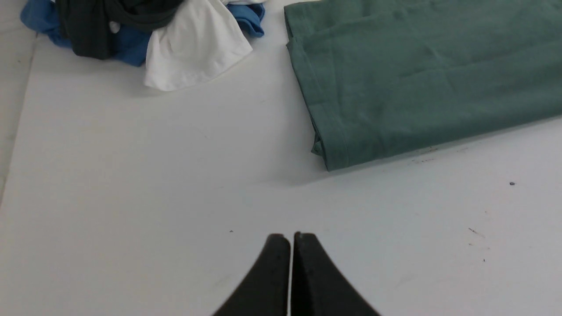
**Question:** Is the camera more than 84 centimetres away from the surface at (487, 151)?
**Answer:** Nope

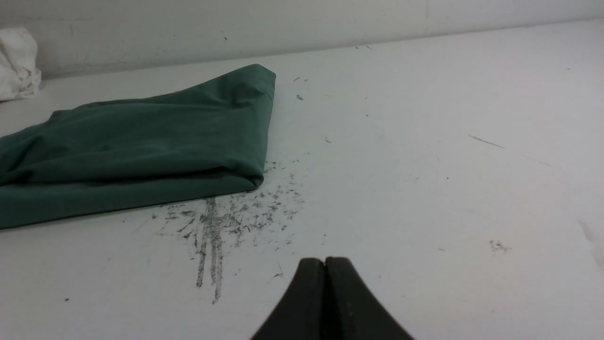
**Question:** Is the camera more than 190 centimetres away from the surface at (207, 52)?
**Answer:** Nope

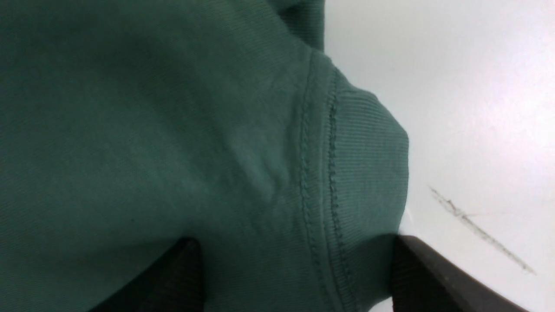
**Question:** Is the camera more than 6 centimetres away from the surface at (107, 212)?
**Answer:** Yep

